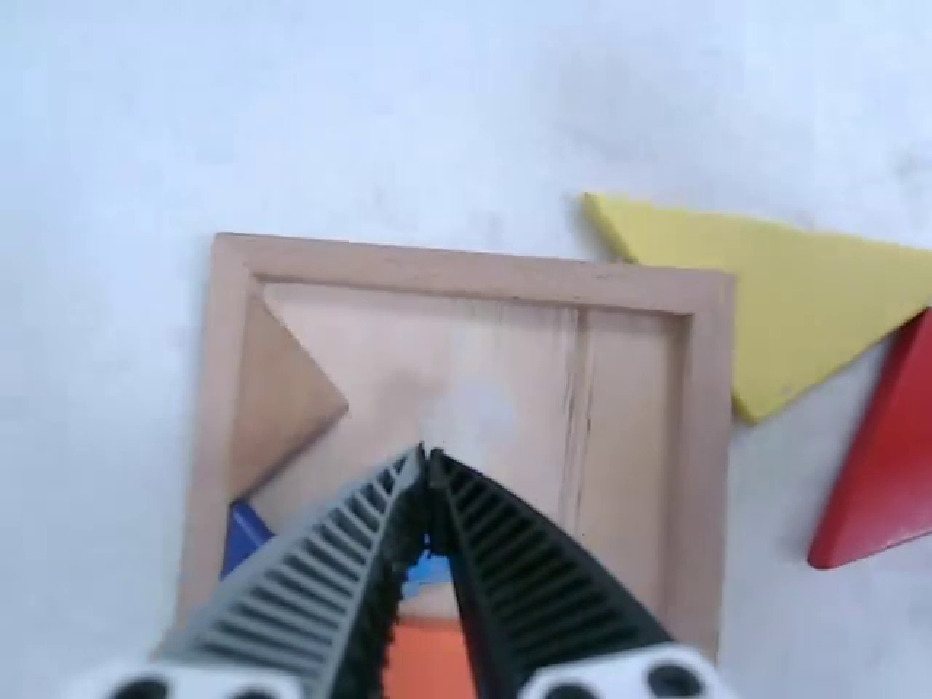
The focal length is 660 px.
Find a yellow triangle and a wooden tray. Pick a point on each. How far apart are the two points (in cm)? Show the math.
Yellow triangle: at (820, 294), depth ≈ 16.4 cm
Wooden tray: at (574, 379), depth ≈ 16.4 cm
Gap across the image ≈ 6.5 cm
Depth gap = 16.4 - 16.4 = 0.0 cm
Distance = √(gap across the image² + depth gap²) = √(6.5² + 0.0²) = 6.5 cm
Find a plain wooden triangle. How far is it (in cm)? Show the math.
Pixel: (289, 401)
Edge pixels: (239, 396), (346, 408)
Size in the image = √((346 - 239)² + (408 - 396)²) = 108 px
True size ≈ 2.8 cm
Depth = focal length × true size / size in the image = 660 × 2.8 / 108 = 17.1 cm
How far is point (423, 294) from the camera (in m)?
0.17
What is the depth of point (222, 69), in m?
0.18
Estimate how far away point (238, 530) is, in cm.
16.4
